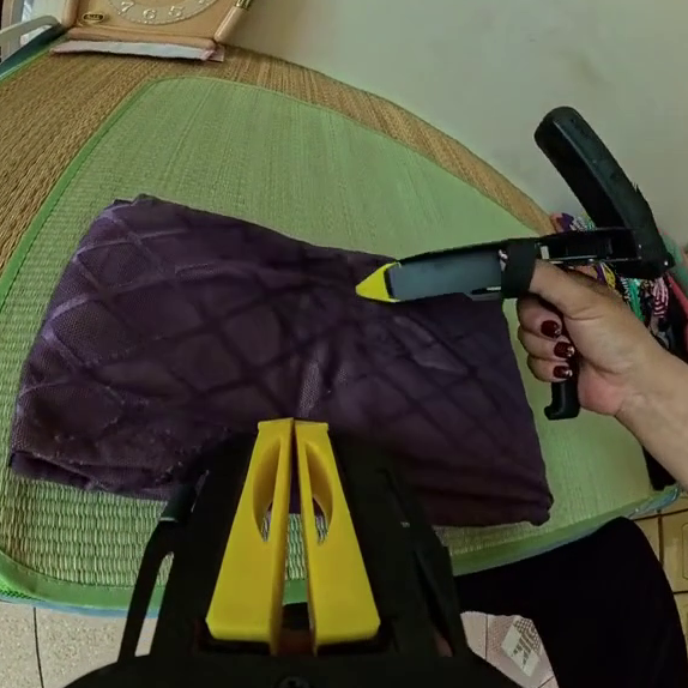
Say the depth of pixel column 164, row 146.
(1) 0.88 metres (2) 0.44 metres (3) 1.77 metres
(2)
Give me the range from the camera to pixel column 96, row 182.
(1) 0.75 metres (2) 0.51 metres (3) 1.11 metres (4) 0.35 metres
(4)
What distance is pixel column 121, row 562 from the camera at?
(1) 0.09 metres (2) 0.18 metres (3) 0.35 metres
(2)
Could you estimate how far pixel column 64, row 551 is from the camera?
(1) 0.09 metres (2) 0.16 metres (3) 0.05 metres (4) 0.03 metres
(2)
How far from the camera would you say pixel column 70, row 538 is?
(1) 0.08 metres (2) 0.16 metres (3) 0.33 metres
(2)
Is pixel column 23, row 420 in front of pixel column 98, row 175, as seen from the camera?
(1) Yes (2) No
(1)
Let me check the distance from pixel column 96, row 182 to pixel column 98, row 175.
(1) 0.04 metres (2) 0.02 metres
(2)
